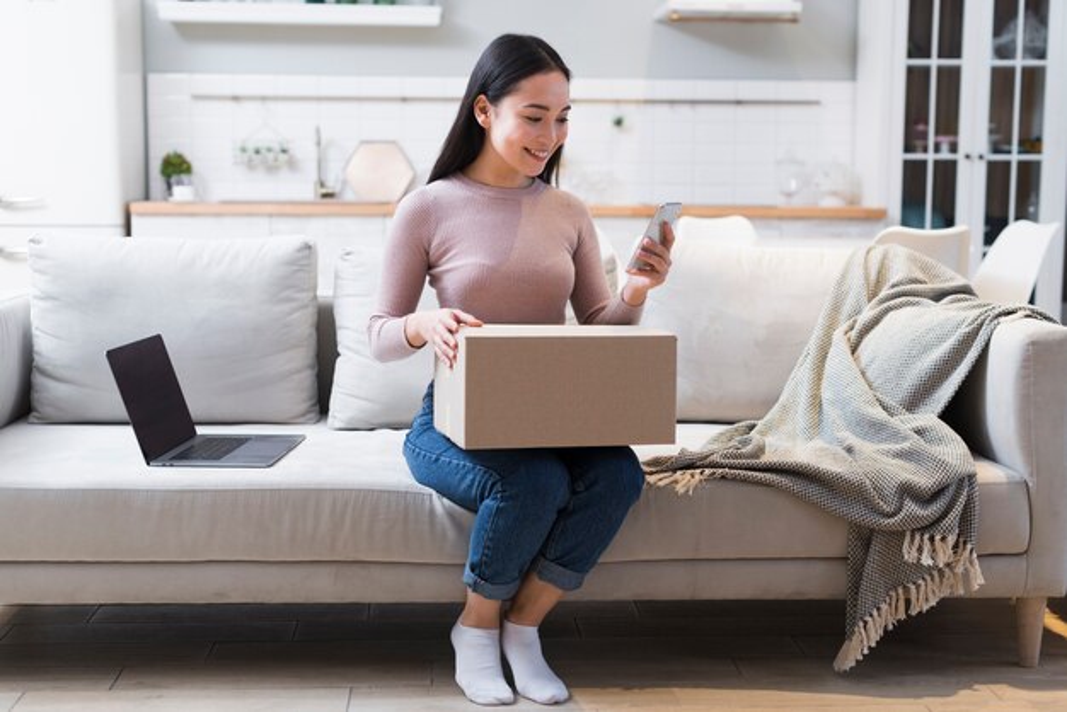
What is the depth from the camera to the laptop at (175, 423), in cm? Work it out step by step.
Edges: (108, 349), (273, 466)
Real span across the line of sight: about 39.9 cm
Apparent span = sqrt((273 - 108)^2 + (466 - 349)^2) = 202 px
Focal length: about 1380 px
Distance from the camera = focal length * real span / apparent span = 1380 * 39.9 / 202 = 272.6 cm
